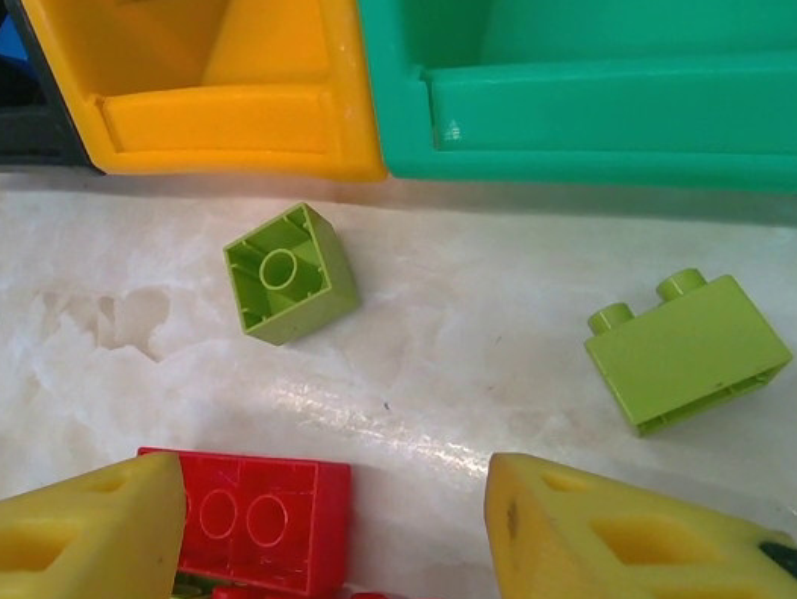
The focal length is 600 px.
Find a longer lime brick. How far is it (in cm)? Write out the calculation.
Pixel: (688, 351)
Edges: (607, 383), (758, 309)
Apparent size = √((758 − 607)² + (383 − 309)²) = 168 px
Real size ≈ 3.1 cm
Depth = focal length × real size ÷ apparent size = 600 × 3.1 ÷ 168 = 11.1 cm
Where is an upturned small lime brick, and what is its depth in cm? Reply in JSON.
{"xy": [290, 272], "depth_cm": 18.8}
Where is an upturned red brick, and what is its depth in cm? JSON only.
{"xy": [264, 517], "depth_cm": 15.8}
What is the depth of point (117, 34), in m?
0.217
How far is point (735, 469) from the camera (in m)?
0.132
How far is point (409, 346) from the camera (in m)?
0.178
